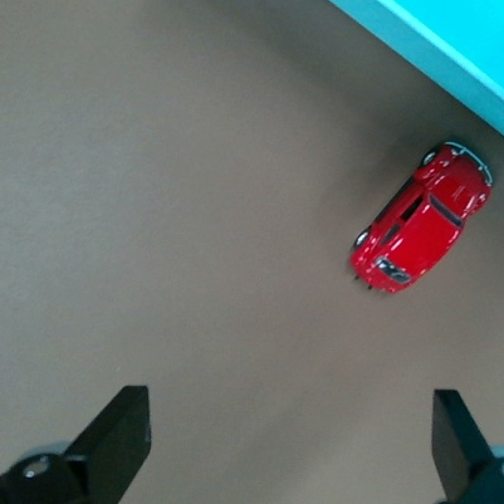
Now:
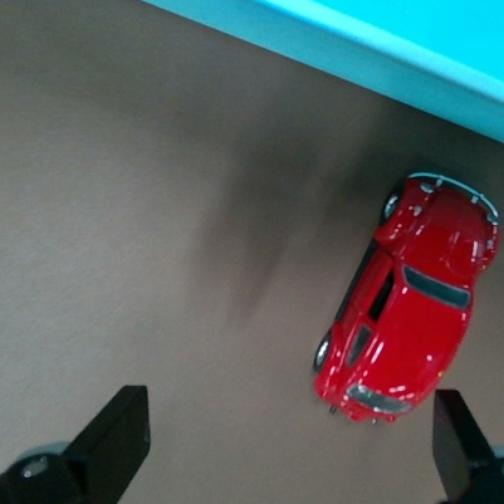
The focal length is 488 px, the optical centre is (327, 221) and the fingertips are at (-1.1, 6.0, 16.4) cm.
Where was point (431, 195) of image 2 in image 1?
[456, 157]
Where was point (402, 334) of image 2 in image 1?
[417, 234]
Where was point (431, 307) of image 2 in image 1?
[439, 222]
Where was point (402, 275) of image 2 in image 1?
[428, 198]
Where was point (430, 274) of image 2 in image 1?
[443, 203]
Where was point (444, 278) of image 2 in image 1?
[451, 208]
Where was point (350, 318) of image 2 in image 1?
[386, 219]
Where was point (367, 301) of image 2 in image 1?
[400, 210]
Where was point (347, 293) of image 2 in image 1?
[387, 206]
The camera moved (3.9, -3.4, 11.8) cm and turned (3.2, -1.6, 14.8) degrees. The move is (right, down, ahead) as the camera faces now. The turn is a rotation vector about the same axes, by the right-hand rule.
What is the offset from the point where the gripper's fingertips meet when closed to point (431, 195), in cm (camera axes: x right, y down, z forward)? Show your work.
Same point in image 1: (456, 157)
Lens distortion: small
Corrected for the turn = (456, 157) rotated by (-3.2, 1.6, -14.8) degrees = (452, 151)
Disparity in y = 151 - 195 = -44 px
Pixels from centre = 151 - 221 = -70 px
Depth = (focal length * move down - pixels from centre * move ahead) / disparity = (488 * (-3.4) - (-70) * 11.8) / (-44) = (-1659.2 - (-826)) / (-44) = -833.2 / (-44) = 18.9 cm
Right of the camera = (x - centre x) * depth / focal length = (431 - 327) * 18.9 / 488 = 4.0 cm
Down from the camera = (y - centre y) * depth / focal length = (195 - 221) * 18.9 / 488 = -1.0 cm
From the fingertips = (right, down, depth) - fingertips = (4.0, -1.0, 18.9) - (-1.1, 6.0, 16.4) = (5.1, -7.0, 2.5) cm
Between the fingers? no
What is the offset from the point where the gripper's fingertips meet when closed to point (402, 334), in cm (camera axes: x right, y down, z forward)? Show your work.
Same point in image 1: (417, 234)
Lens distortion: small
Corrected for the turn = (417, 234) rotated by (-3.2, 1.6, -14.8) degrees = (435, 236)
Disparity in y = 236 - 334 = -98 px
Pixels from centre = 236 - 221 = 15 px
Depth = (focal length * move down - pixels from centre * move ahead) / disparity = (488 * (-3.4) - 15 * 11.8) / (-98) = (-1659.2 - 177) / (-98) = -1836.2 / (-98) = 18.7 cm
Right of the camera = (x - centre x) * depth / focal length = (402 - 327) * 18.7 / 488 = 2.9 cm
Down from the camera = (y - centre y) * depth / focal length = (334 - 221) * 18.7 / 488 = 4.3 cm
From the fingertips = (right, down, depth) - fingertips = (2.9, 4.3, 18.7) - (-1.1, 6.0, 16.4) = (4.0, -1.7, 2.3) cm
Between the fingers? no
